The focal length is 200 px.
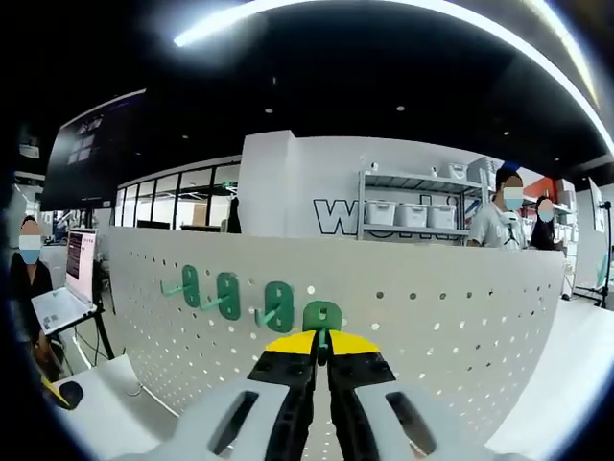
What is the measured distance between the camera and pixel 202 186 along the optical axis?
3.633 m

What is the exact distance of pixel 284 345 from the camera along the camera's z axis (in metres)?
0.084

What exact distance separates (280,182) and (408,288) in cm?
262.7

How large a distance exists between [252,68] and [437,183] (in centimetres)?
257.3

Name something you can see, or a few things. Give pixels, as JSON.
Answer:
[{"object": "long curved white light strip", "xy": [445, 8]}]

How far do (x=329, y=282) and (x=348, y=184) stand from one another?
2611 millimetres

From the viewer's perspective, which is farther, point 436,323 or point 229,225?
point 229,225

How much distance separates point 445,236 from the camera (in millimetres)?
2497

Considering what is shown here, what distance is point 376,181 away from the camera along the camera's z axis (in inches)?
90.25

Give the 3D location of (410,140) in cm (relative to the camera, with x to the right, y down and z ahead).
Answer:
(131.8, -137.7, 250.2)

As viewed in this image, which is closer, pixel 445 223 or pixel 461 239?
pixel 445 223

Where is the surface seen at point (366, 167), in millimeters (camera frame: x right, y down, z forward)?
(632, -918, 2584)

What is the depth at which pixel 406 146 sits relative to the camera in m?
2.474

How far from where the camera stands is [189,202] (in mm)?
3737

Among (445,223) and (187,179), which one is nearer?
(445,223)

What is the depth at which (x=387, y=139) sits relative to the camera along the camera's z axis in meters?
2.532

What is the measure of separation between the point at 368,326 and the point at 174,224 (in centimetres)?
496.6

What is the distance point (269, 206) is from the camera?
259.3 centimetres
